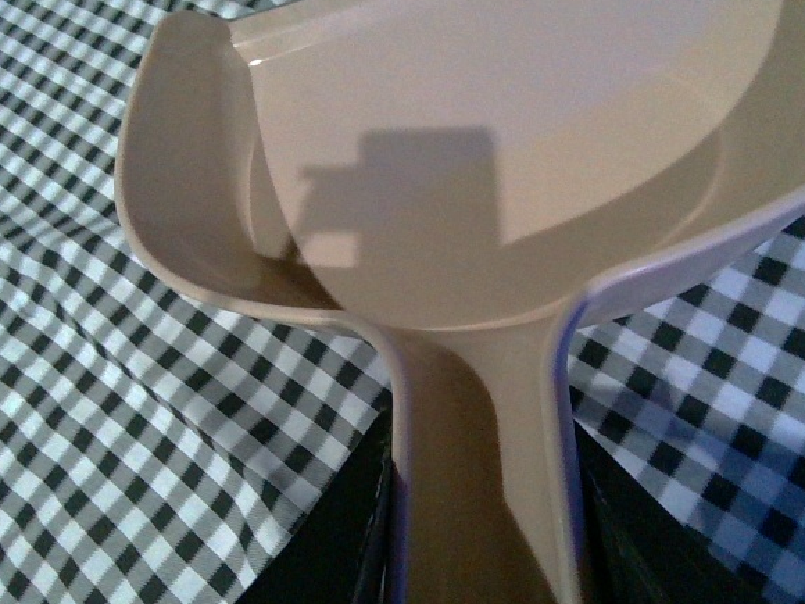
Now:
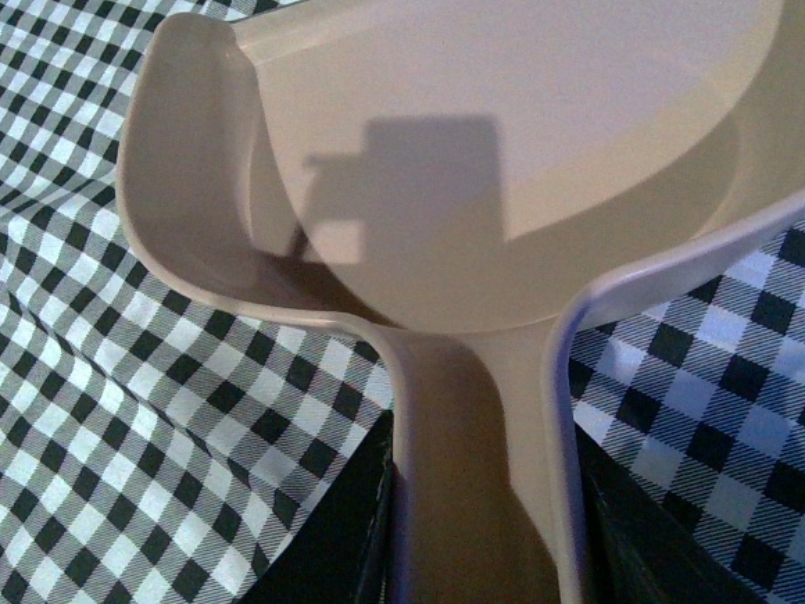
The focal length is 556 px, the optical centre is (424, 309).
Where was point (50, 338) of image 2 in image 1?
[88, 343]
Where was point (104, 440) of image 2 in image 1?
[127, 431]
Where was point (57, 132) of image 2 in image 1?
[107, 171]
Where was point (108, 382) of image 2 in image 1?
[135, 384]
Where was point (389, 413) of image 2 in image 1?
on the gripper
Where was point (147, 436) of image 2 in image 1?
[163, 430]
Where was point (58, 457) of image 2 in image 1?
[87, 441]
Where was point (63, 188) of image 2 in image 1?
[109, 219]
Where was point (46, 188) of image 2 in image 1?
[95, 218]
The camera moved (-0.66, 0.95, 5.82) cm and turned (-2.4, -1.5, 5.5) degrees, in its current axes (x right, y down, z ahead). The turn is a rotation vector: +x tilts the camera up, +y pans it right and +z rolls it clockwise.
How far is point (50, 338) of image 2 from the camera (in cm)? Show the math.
Same point in image 1: (88, 343)
Lens distortion: small
Corrected for the turn = (88, 343) rotated by (2.4, 1.5, -5.5) degrees = (112, 350)
Parallax in x = 112 - 50 = 62 px
Pixels from centre = 112 - 424 = -312 px
Depth = (focal length × move right - pixels from centre × move ahead) / parallax = (556 × (-0.66) - (-312) × 5.82) / 62 = (-366.96 - (-1815.84)) / 62 = 1448.88 / 62 = 23.4 cm
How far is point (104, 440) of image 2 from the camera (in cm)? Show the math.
Same point in image 1: (127, 431)
Lens distortion: small
Corrected for the turn = (127, 431) rotated by (2.4, 1.5, -5.5) degrees = (160, 432)
Parallax in x = 160 - 104 = 56 px
Pixels from centre = 160 - 424 = -264 px
Depth = (focal length × move right - pixels from centre × move ahead) / parallax = (556 × (-0.66) - (-264) × 5.82) / 56 = (-366.96 - (-1536.48)) / 56 = 1169.52 / 56 = 20.9 cm
